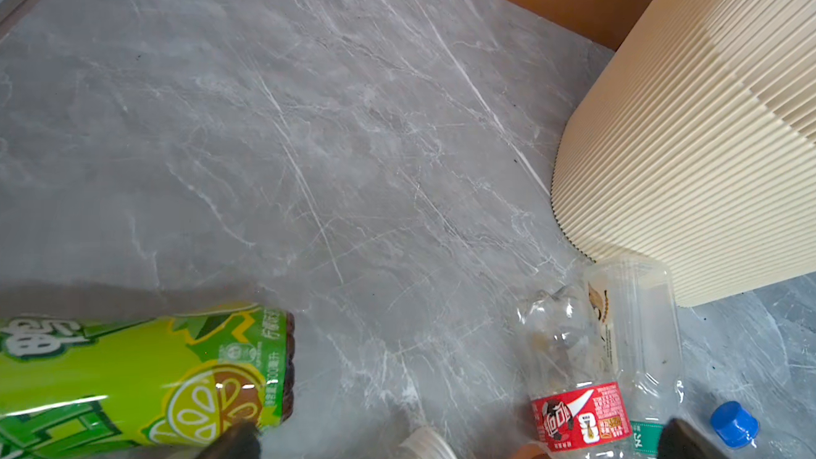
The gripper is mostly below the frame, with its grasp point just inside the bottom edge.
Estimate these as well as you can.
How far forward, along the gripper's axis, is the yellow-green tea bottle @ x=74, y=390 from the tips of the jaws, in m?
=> 0.069m
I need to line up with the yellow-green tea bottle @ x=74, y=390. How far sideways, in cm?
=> 16.6cm left
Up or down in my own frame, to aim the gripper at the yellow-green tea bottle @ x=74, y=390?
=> down
